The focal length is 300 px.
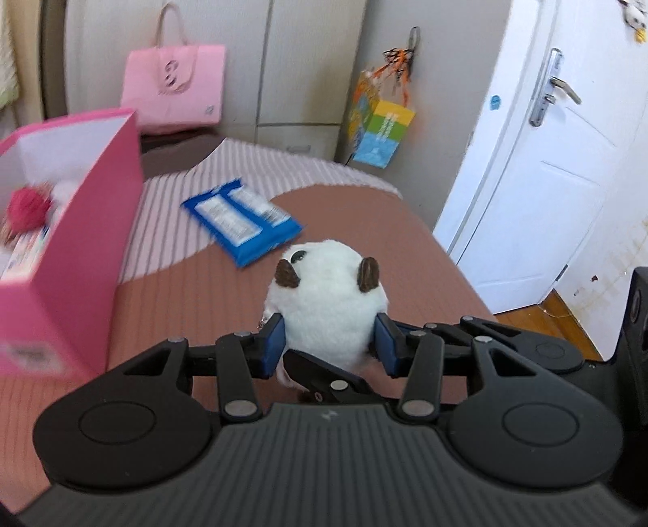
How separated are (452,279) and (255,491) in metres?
0.284

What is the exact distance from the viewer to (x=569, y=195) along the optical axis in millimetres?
681

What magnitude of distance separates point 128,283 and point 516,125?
684mm

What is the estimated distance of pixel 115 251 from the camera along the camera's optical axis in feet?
0.657

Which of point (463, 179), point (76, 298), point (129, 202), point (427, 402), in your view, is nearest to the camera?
point (427, 402)

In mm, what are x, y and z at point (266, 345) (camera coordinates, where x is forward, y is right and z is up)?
(107, -22, -35)

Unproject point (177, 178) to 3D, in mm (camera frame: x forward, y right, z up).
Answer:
(334, -183, 90)

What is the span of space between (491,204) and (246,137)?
72.9 cm

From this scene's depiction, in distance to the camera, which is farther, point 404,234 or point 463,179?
point 463,179

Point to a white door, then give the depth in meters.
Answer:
(539,162), 0.573 meters

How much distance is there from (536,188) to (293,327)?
2.496ft

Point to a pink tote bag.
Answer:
(174, 89)

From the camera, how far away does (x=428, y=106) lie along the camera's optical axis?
589 mm

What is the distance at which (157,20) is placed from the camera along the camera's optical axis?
21.13 inches

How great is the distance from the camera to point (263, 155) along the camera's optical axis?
433 millimetres

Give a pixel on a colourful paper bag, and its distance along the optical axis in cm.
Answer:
(381, 126), 63.6 cm

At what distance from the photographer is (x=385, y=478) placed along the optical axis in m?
0.041

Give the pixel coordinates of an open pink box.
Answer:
(65, 227)

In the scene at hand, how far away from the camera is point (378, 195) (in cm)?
38.5

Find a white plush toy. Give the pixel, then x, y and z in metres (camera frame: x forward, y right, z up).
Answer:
(328, 300), at (0.136, 0.001, -0.022)

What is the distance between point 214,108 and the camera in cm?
67.7

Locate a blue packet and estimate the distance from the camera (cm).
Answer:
[243,219], 26.3 cm

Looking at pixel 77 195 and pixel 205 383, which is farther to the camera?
pixel 205 383
